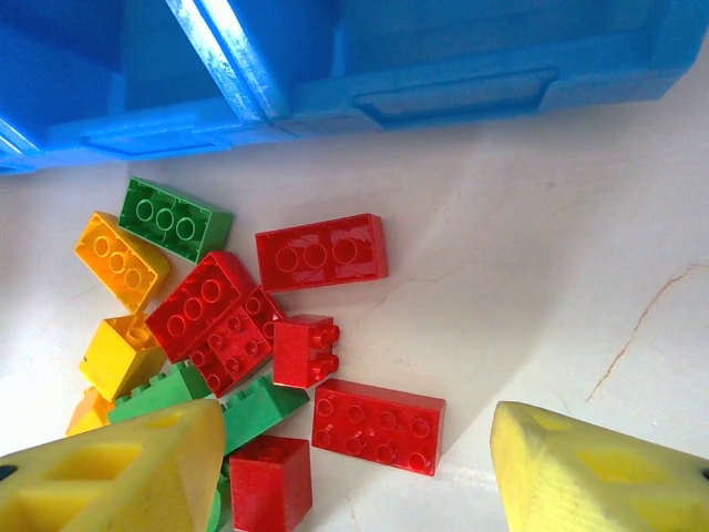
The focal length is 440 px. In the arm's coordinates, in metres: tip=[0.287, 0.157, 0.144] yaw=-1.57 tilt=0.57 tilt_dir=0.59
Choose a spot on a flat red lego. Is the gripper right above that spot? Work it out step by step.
Flat red lego: pixel (377, 427)
Going straight down, the gripper lands at: (444, 333)
Error right in the image ≈ -0.028 m
Error up in the image ≈ -0.044 m
Image right, in the arm's axes = (cos(yaw), sin(yaw)) = (cos(-1.57), sin(-1.57)) = (0.001, -1.000)
Image up, in the arm's axes = (-sin(yaw), cos(yaw)) = (1.000, 0.001)
Move = error right × image right + error up × image up = -0.028 × (0.001, -1.000) + (-0.044) × (1.000, 0.001) = (-0.044, 0.028) m
Target = tip + move = (0.287, 0.157) + (-0.044, 0.028) = (0.243, 0.185) m
Length of the move = √((-0.044)² + 0.028²) = 0.052 m
Lined up (within 0.02 m)? 0.052 ≥ 0.02, so no
